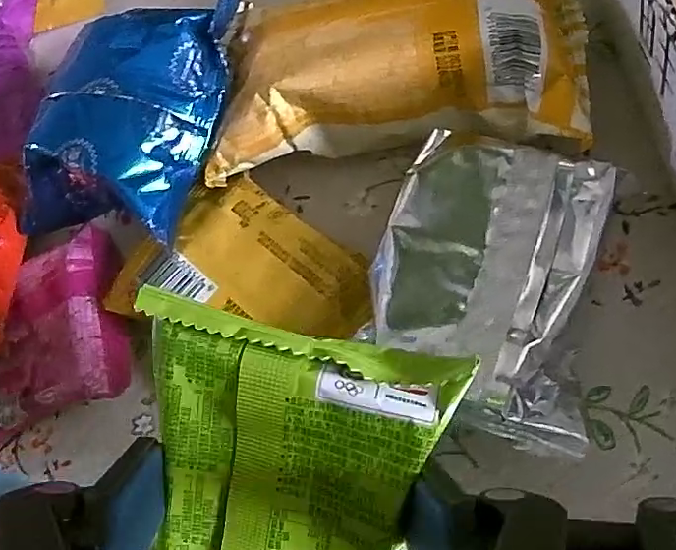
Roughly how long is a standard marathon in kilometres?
About 42.2 kilometres
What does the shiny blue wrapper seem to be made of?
Thin foil-like plastic
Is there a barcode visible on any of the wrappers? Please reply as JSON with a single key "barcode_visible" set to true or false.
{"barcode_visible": true}
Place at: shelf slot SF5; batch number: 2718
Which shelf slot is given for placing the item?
SF5
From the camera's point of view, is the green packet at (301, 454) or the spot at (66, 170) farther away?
The spot at (66, 170)
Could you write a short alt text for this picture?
Colourful snack-style packets lie scattered on a flower-patterned surface in front of a gripper.
